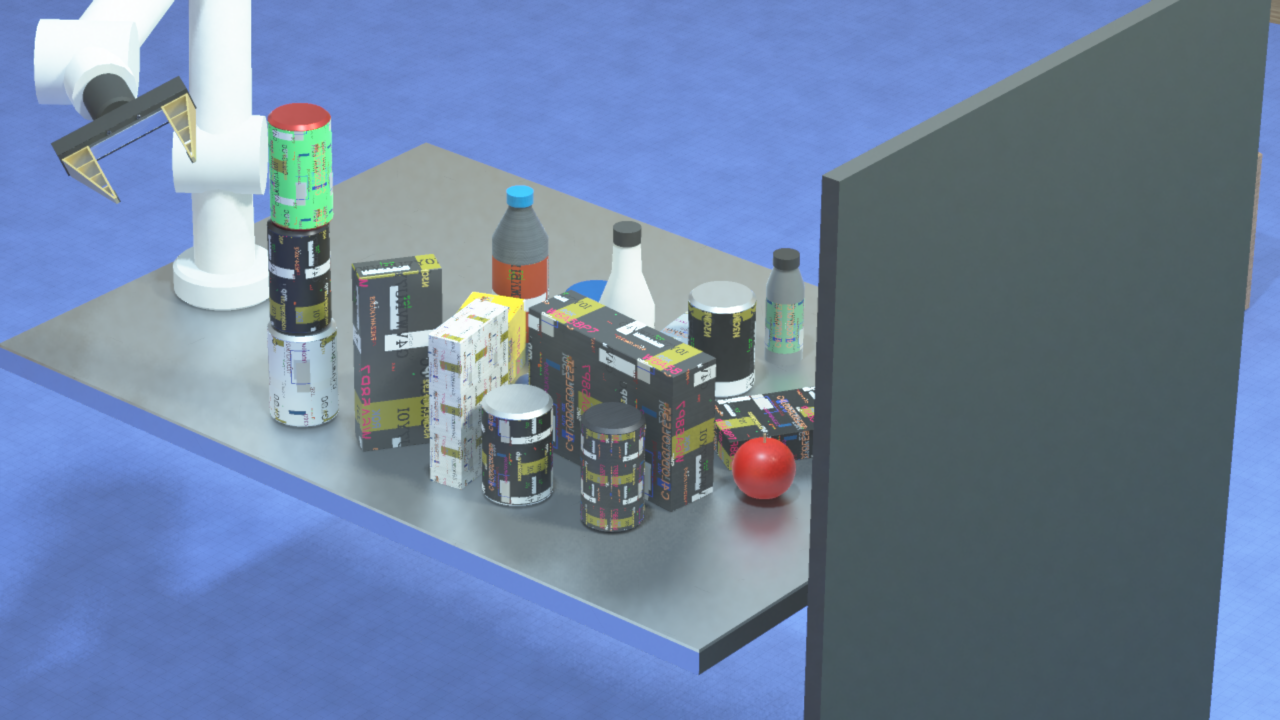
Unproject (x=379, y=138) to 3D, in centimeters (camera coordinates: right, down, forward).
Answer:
(-41.8, -35.6, 684.8)

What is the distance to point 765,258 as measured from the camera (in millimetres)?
6476

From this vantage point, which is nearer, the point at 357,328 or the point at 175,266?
the point at 357,328

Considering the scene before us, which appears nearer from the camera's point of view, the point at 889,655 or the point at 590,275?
the point at 889,655

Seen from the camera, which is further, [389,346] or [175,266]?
[175,266]

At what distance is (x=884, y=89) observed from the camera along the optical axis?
7.04 metres

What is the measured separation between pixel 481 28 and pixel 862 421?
3.36 metres

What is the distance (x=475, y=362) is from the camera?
174.07 inches

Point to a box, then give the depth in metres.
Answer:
(635, 373), 4.393 metres

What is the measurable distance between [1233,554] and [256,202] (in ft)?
5.74

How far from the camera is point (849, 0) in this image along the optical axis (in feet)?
24.20

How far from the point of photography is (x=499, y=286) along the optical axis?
470.5 centimetres

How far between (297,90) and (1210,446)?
277.3 cm

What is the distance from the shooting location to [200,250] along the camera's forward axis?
482.3cm

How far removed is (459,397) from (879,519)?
1.817ft

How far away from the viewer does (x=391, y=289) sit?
445.5 cm

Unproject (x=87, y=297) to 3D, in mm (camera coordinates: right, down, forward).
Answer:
(-821, -93, 6335)

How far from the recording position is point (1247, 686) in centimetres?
540.3
